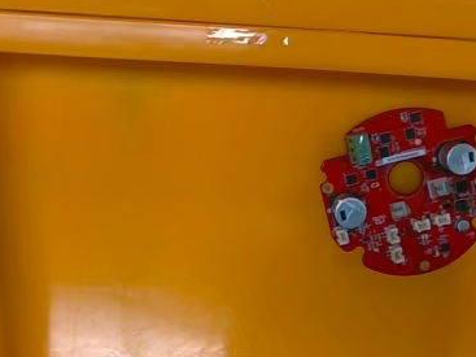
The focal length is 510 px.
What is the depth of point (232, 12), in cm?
19.3
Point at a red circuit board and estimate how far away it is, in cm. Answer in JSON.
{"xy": [437, 223], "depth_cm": 27.3}
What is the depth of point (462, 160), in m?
0.26
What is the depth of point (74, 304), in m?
0.30
